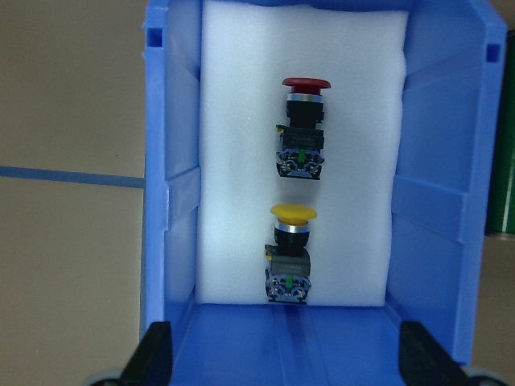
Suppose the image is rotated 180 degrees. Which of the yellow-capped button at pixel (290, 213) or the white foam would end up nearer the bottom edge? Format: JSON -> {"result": "the white foam"}
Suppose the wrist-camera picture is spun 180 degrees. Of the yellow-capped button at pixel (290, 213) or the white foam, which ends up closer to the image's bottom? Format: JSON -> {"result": "the white foam"}
